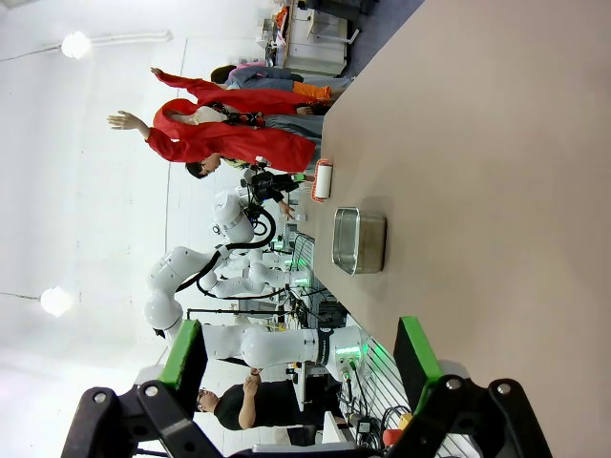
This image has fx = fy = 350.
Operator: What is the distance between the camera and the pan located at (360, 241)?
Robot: around 596 mm
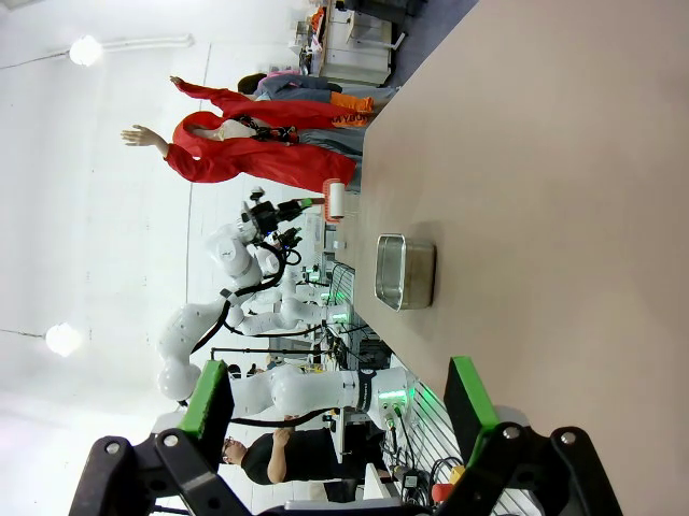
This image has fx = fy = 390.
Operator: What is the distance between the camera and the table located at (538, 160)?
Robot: around 353 mm
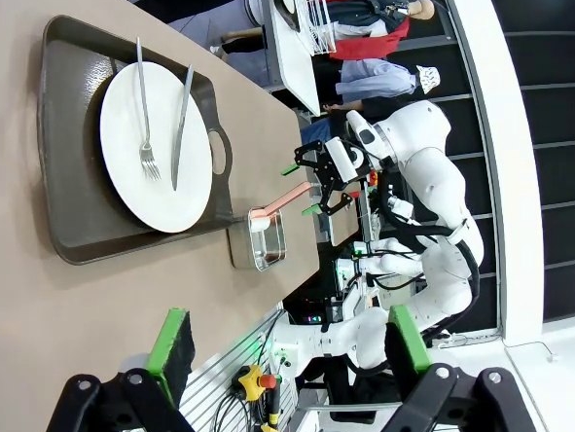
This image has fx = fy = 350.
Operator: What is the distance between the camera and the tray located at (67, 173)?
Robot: around 341 mm
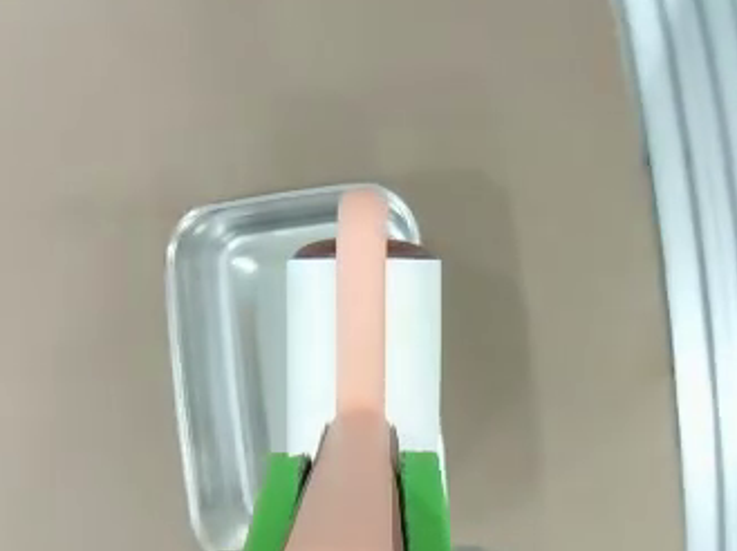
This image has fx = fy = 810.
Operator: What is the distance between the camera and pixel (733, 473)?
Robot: around 537 mm
